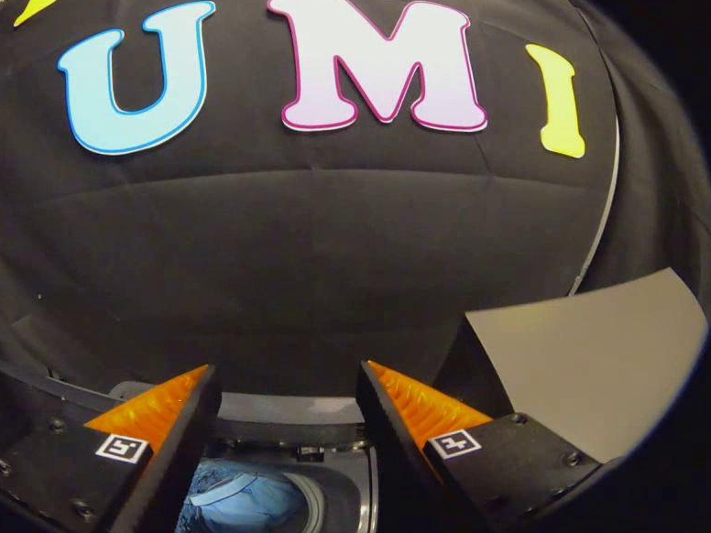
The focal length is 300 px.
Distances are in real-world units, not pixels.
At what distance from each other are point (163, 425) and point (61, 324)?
32.13 inches

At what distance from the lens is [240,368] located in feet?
1.96

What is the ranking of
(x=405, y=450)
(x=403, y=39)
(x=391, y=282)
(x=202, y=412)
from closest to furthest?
(x=405, y=450) < (x=202, y=412) < (x=403, y=39) < (x=391, y=282)

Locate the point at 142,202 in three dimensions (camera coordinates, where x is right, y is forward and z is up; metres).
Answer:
(-0.354, 0.391, 0.122)

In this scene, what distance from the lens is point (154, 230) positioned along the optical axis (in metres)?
0.42

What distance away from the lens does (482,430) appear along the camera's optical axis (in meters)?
0.08

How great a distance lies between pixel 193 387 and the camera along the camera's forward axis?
109 mm

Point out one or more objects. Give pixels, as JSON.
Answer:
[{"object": "washing machine", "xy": [350, 501]}, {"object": "raised lid", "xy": [593, 354]}]

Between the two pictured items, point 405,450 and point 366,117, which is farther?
point 366,117

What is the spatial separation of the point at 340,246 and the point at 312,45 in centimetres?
38.6

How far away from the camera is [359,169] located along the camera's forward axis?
0.44 meters

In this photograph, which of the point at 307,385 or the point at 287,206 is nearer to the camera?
the point at 287,206

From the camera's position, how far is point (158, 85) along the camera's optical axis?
29.9 cm

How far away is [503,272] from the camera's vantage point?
0.59 metres

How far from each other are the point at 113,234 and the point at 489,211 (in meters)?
0.71

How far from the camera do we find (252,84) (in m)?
0.34

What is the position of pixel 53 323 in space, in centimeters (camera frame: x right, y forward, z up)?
(-80.2, 46.5, -21.1)

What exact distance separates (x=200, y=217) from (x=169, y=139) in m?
0.16
